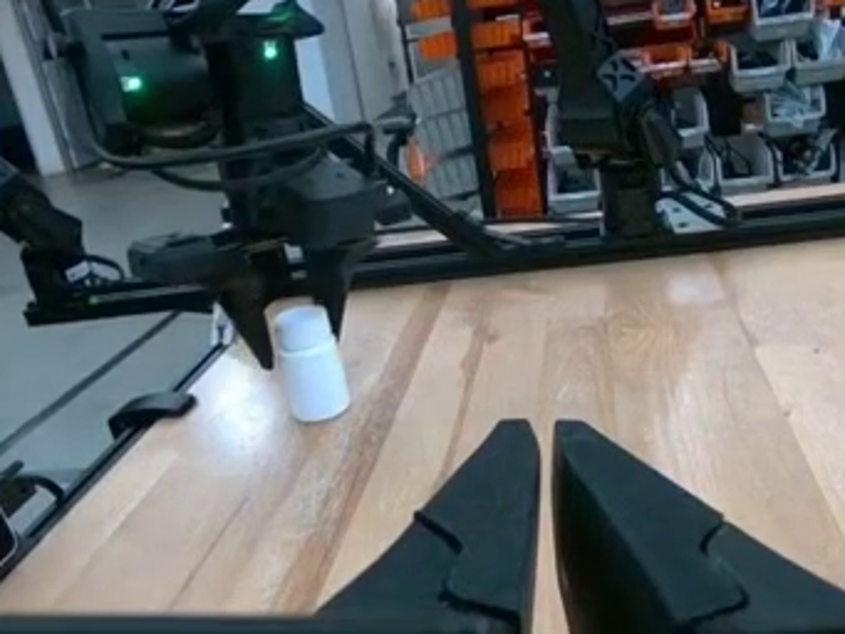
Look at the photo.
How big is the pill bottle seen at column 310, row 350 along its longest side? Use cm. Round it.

8 centimeters

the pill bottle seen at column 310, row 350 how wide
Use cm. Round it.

4 centimeters

